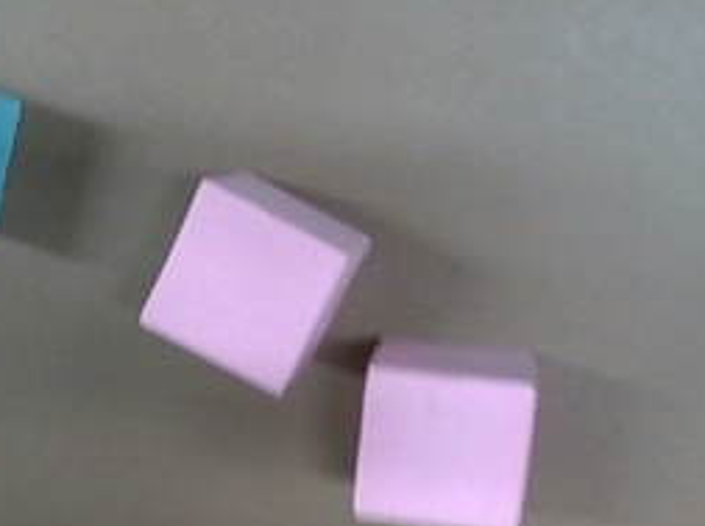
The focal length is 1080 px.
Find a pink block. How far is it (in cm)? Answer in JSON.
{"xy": [254, 276], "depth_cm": 39.0}
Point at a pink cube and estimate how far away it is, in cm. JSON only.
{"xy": [447, 429], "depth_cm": 40.3}
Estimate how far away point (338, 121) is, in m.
0.434
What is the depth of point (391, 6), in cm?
42.0
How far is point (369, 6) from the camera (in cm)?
42.1
